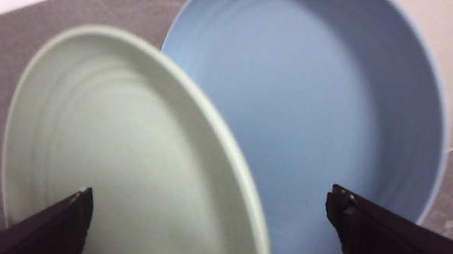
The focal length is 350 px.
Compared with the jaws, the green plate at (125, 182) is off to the left.
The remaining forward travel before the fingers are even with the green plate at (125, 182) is 0.051 m.
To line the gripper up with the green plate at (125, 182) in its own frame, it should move 0.046 m to the left and 0.022 m down.
